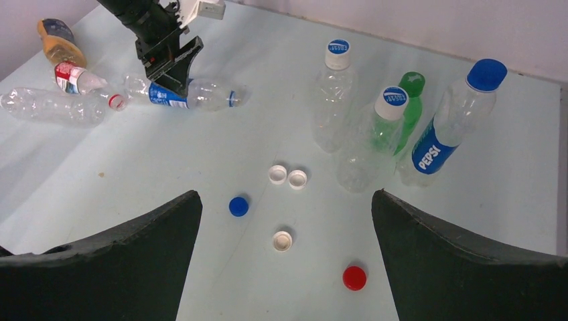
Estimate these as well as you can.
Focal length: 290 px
Could you figure out which of the point at (108, 257) and the point at (363, 239) is farther away? Answer: the point at (363, 239)
Next: the point at (96, 237) or the point at (21, 119), which is closer to the camera? Answer: the point at (96, 237)
Estimate the distance from the camera to the point at (157, 40). Answer: 43.2 centimetres
distance camera the point at (211, 217) Answer: 46.1 centimetres
